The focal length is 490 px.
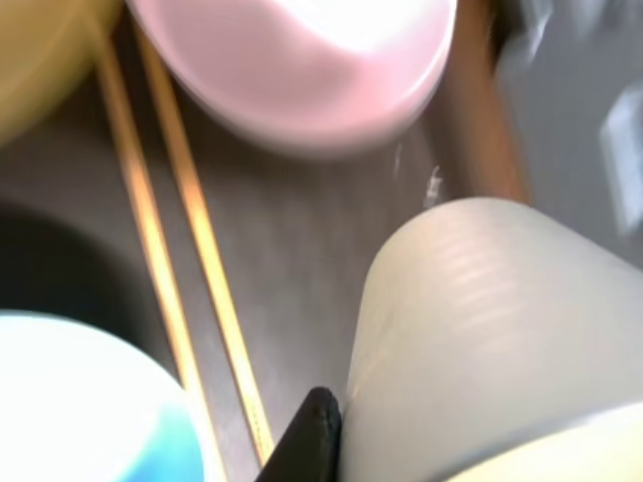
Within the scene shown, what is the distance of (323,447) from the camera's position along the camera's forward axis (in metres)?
0.069

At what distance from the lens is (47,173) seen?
0.183 meters

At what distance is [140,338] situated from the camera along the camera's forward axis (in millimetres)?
200

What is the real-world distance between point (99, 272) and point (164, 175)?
4.5 centimetres

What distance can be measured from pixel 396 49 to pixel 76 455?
0.207 metres

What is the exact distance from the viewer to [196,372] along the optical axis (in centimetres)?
21.0

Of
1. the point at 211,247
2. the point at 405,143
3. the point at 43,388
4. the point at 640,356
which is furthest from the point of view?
the point at 405,143

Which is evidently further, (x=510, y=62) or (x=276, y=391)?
(x=510, y=62)

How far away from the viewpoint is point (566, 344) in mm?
64

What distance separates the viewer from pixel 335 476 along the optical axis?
0.069 meters

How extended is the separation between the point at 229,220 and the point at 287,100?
0.185ft

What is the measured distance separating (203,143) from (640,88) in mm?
184

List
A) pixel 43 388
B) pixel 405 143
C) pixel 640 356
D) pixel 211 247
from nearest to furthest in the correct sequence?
pixel 640 356
pixel 43 388
pixel 211 247
pixel 405 143

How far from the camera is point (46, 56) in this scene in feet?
0.587

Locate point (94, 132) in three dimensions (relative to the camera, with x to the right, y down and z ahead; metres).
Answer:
(-0.085, -0.041, 0.188)

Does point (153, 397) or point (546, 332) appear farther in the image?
point (153, 397)

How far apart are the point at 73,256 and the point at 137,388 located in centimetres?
5.6

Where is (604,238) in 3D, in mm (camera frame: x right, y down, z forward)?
(143, -1, 242)

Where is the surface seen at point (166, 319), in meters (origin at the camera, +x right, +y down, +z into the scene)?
(-0.063, 0.032, 0.204)

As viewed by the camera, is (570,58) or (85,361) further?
(570,58)

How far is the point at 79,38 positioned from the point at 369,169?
13.2cm

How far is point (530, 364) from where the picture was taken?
64 mm

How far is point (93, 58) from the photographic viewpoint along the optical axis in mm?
186
